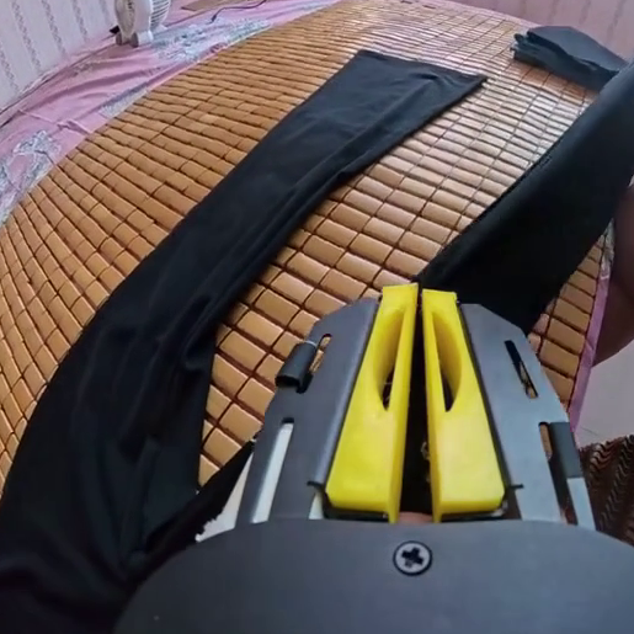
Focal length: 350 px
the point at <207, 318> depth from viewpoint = 36.2 cm
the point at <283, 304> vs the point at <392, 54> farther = the point at <392, 54>
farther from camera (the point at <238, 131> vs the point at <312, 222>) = the point at <238, 131>
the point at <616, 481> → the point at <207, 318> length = 70.8 cm
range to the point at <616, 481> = 42.8 cm
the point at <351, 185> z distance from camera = 43.4 cm
